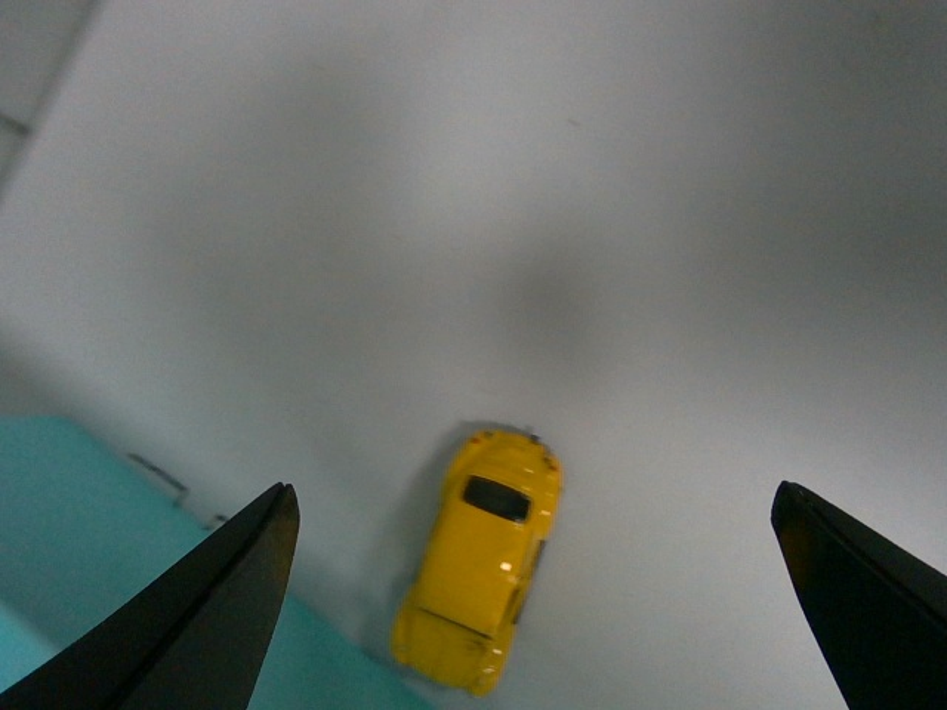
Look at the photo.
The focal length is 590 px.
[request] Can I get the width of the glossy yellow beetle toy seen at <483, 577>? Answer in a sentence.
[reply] For the glossy yellow beetle toy seen at <483, 577>, the width is 4.0cm.
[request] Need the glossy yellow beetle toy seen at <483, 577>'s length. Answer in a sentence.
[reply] Along its longest axis, the glossy yellow beetle toy seen at <483, 577> measures 9.6cm.
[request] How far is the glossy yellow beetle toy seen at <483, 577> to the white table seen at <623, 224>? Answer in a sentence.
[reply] The 3D distance between the glossy yellow beetle toy seen at <483, 577> and the white table seen at <623, 224> comes to 14.8cm.
